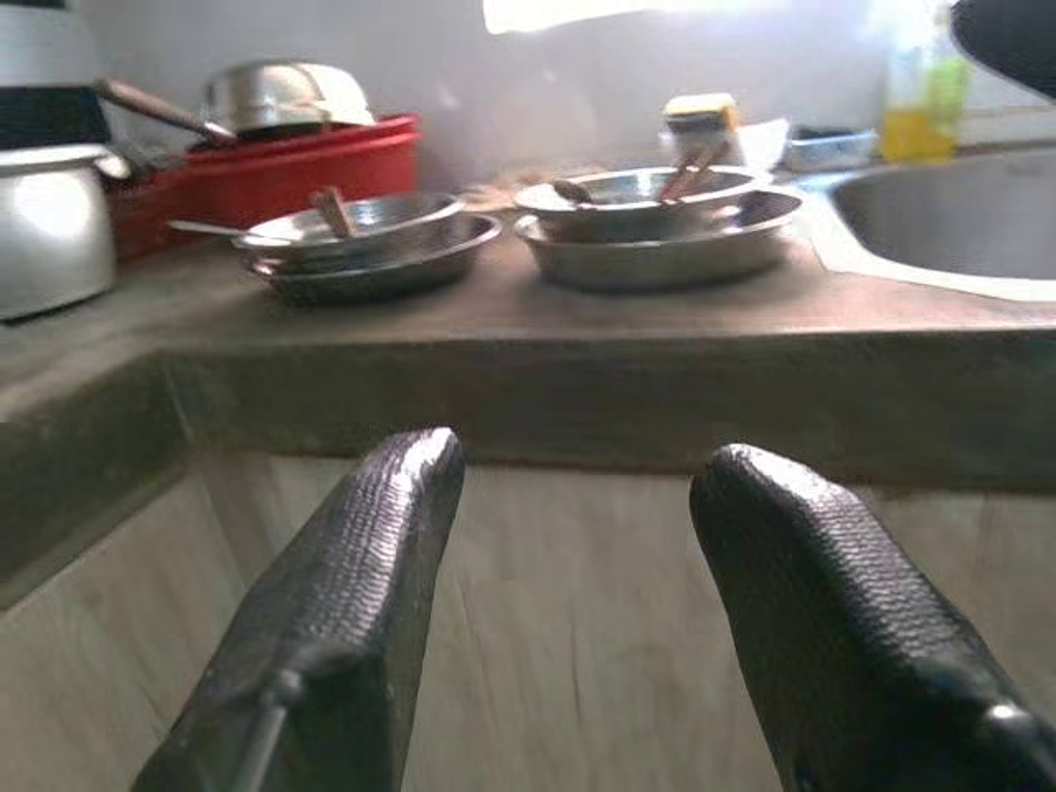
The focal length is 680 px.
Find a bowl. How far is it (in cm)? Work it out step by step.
Pixel: (624, 213)
Edges: (537, 217), (753, 190)
Size in pixels = sqrt((753 - 537)^2 + (217 - 190)^2) = 218 px
Actual size ≈ 12.5 cm
Depth = focal length * actual size / size in pixels = 680 * 12.5 / 218 = 39.0 cm
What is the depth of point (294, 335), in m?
0.402
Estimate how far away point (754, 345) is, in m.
0.314
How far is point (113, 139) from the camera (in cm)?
98.1
